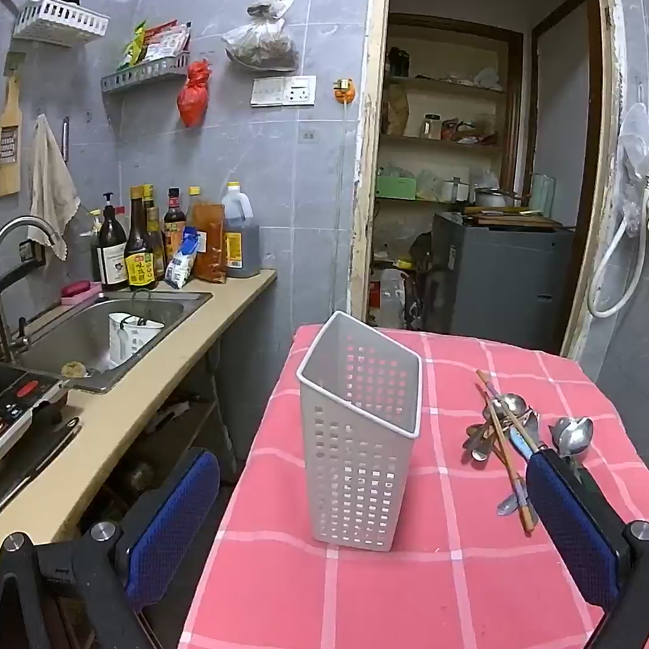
* **the white perforated utensil holder width:** 3 inches
* **3D distance between the pink checked tablecloth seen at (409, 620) and the counter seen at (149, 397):** 16 inches
* **the white perforated utensil holder vs the open doorway closest:** the white perforated utensil holder
* **deeper object, the sink vs the pink checked tablecloth:** the sink
